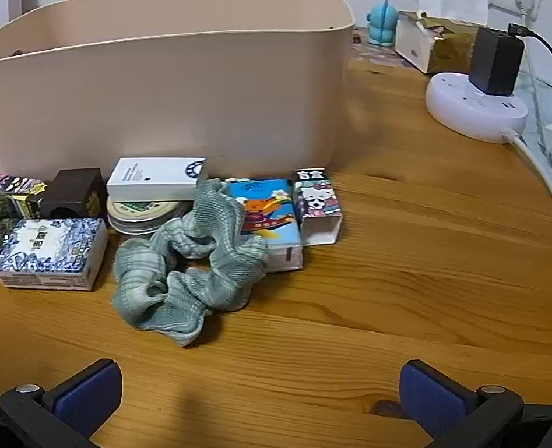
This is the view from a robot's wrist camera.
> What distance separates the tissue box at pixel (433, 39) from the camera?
The tissue box at pixel (433, 39) sits about 19.4 in away.
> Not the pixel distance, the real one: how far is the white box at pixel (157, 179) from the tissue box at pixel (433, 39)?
Around 16.3 in, point to point.
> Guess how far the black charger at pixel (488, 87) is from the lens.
16.0 in.
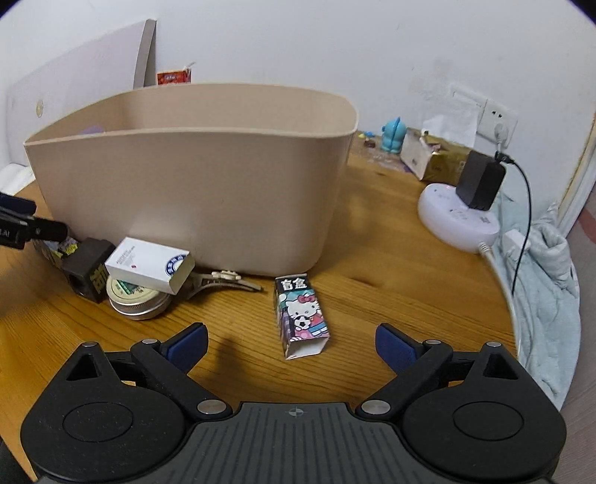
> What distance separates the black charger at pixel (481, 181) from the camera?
The black charger at pixel (481, 181) sits about 10.6 in away.
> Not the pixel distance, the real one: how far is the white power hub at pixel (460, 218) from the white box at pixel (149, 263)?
Around 12.1 in, point to point.
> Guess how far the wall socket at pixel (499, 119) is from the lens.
16.9 in.
